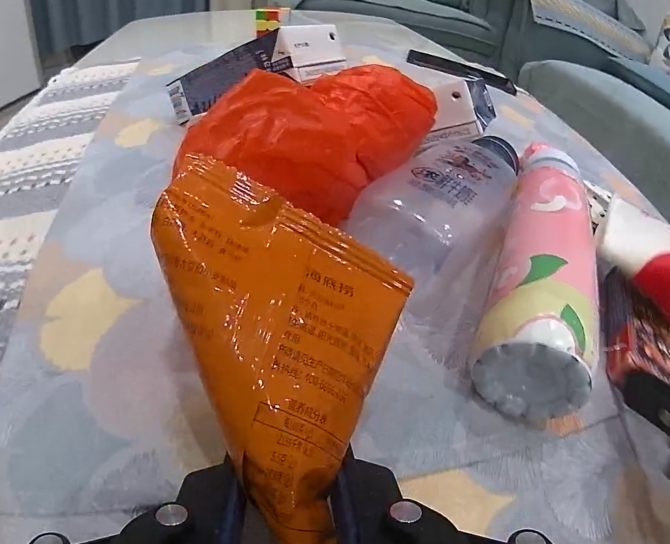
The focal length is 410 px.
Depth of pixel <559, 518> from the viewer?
About 11.8 centimeters
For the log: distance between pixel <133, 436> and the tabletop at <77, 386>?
About 3.4 centimeters
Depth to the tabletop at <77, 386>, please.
About 13.2 centimeters
